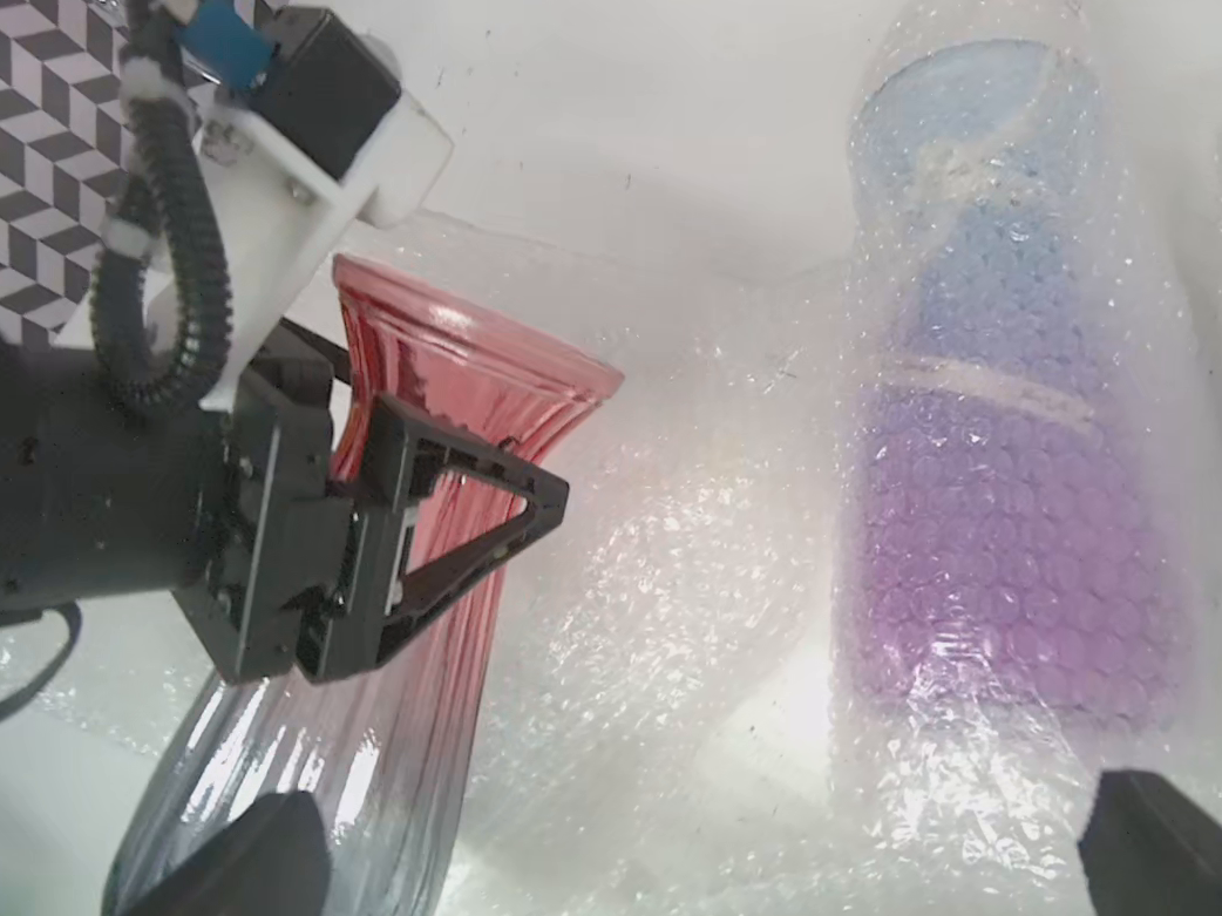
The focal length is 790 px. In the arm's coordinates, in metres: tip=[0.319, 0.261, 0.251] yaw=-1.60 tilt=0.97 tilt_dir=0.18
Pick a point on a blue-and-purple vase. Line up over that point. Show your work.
Blue-and-purple vase: pixel (1009, 503)
Going straight down, the gripper lands at: (810, 814)
Error right in the image ≈ 0.074 m
Error up in the image ≈ 0.078 m
Image right, in the arm's axes = (cos(yaw), sin(yaw)) = (cos(-1.60), sin(-1.60)) = (-0.029, -1.000)
Image up, in the arm's axes = (-sin(yaw), cos(yaw)) = (1.000, -0.029)
Move = error right × image right + error up × image up = 0.074 × (-0.029, -1.000) + 0.078 × (1.000, -0.029) = (0.076, -0.076) m
Goal = tip + move = (0.319, 0.261) + (0.076, -0.076) = (0.395, 0.185) m
Distance to move = √(0.076² + (-0.076)²) = 0.107 m
Lined up to begin with (within 0.02 m)? 0.107 ≥ 0.02, so no
